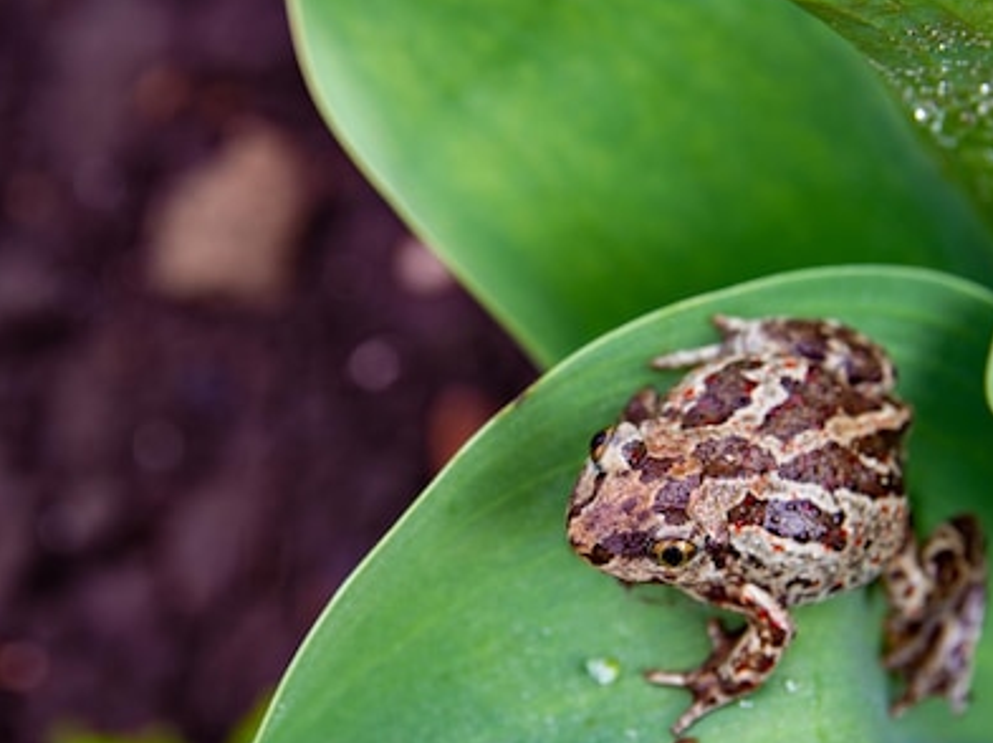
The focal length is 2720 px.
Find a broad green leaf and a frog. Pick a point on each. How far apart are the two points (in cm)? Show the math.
Broad green leaf: at (605, 104), depth ~ 24.5 cm
Frog: at (779, 509), depth ~ 21.9 cm
Gap in the image plane ~ 3.8 cm
Depth gap = 24.5 - 21.9 = 2.6 cm
Distance = sqrt(gap in the image plane**2 + depth gap**2) = sqrt(3.8**2 + 2.6**2) = 4.6 cm
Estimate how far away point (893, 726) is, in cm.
22.1
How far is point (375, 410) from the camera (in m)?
0.366
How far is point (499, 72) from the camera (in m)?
0.244
